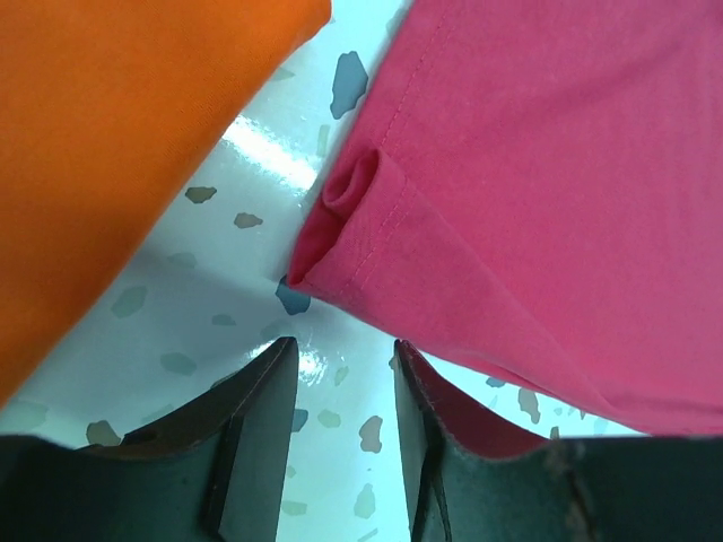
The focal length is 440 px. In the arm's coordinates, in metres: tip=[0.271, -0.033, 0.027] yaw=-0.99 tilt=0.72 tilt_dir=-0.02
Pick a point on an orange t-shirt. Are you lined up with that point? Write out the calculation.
Orange t-shirt: pixel (113, 147)
Spot straight below the gripper: (323, 327)
Error right in the picture ≈ -0.060 m
Error up in the picture ≈ 0.063 m
Picture right, in the arm's axes = (cos(yaw), sin(yaw)) = (cos(-0.99), sin(-0.99)) = (0.549, -0.836)
Picture up, in the arm's axes = (-sin(yaw), cos(yaw)) = (0.836, 0.549)
Move = error right · picture right + error up · picture up = -0.060 · (0.549, -0.836) + 0.063 · (0.836, 0.549) = (0.020, 0.085) m
Goal = tip + move = (0.271, -0.033) + (0.020, 0.085) = (0.291, 0.052) m
Length of the move = √(0.020² + 0.085²) = 0.087 m
Lined up (within 0.02 m)? 0.087 ≥ 0.02, so no
